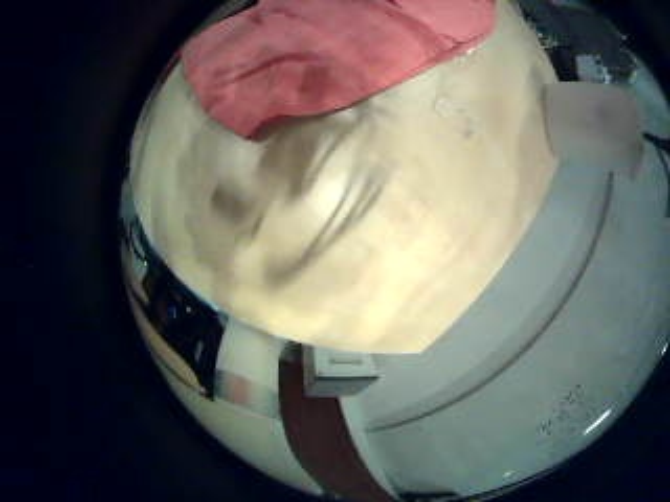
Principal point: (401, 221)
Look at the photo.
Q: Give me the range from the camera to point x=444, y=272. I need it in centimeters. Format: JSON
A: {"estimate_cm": 21.7}
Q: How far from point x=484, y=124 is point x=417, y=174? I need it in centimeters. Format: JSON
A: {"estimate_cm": 10.9}
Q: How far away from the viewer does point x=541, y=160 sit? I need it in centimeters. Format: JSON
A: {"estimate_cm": 22.8}
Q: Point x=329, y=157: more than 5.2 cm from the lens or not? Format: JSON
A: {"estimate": true}
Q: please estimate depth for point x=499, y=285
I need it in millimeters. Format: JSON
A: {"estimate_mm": 624}
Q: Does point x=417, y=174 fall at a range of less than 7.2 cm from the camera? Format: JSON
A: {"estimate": false}
